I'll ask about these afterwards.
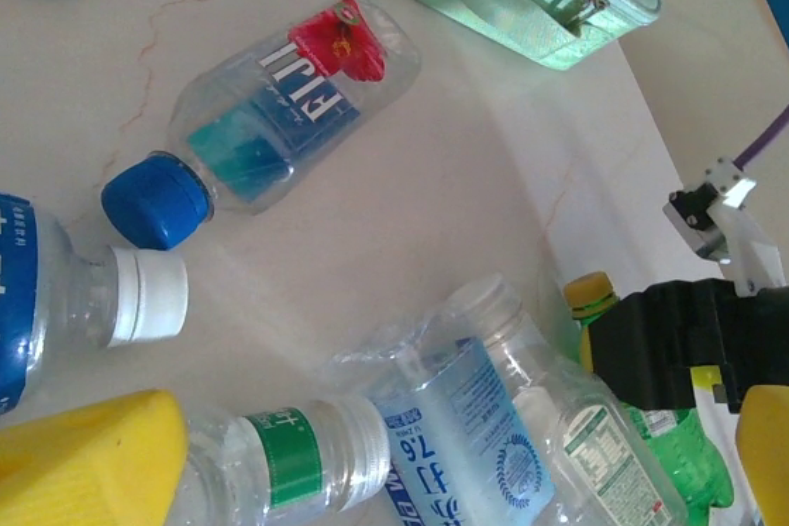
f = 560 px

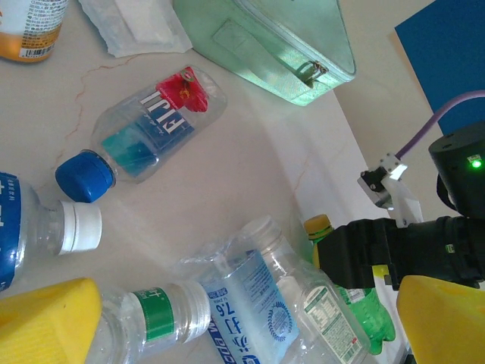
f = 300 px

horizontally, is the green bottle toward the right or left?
Right
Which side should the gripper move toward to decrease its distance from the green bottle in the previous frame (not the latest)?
Right
